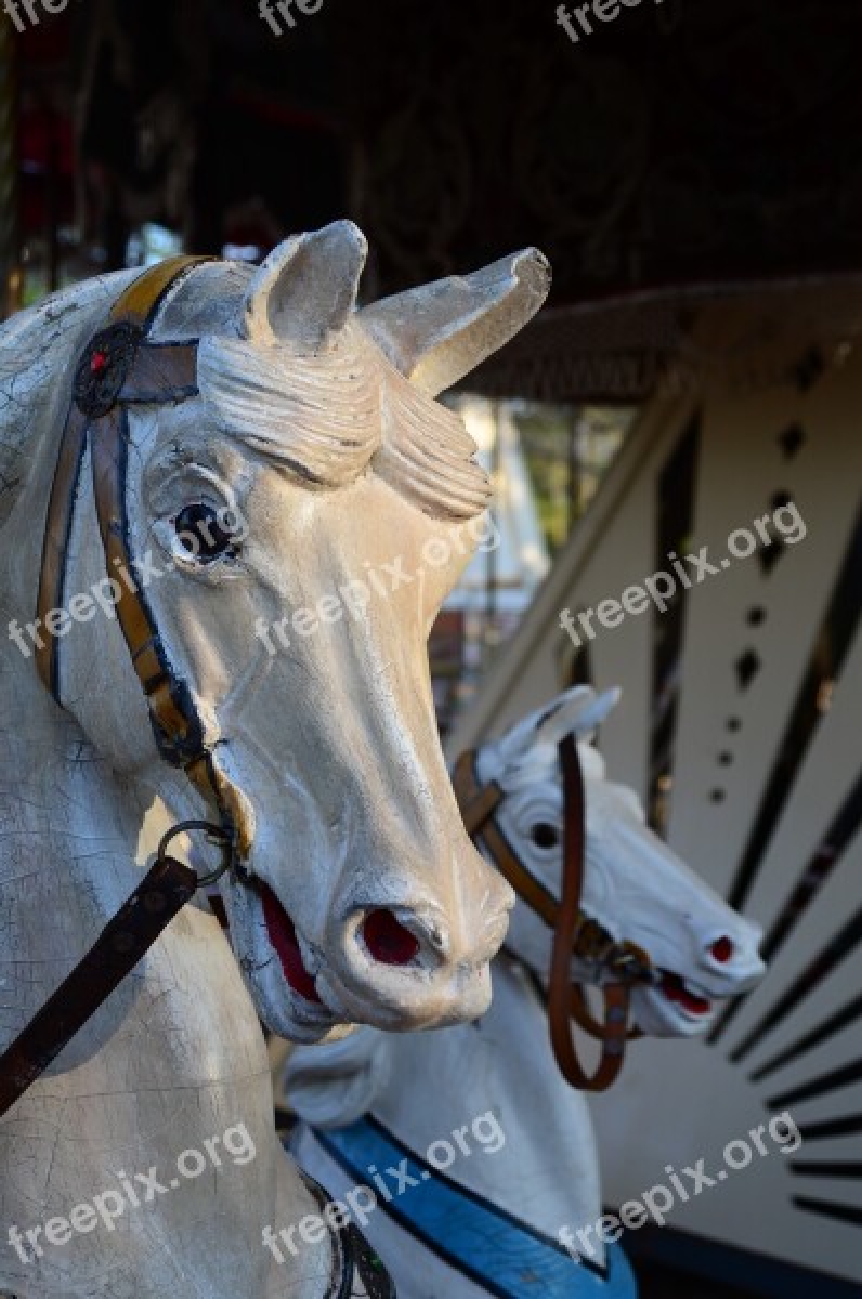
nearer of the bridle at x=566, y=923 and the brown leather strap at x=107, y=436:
brown leather strap
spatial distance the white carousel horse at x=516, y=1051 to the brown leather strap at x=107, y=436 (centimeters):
109.6
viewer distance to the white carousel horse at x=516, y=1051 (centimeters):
249.3
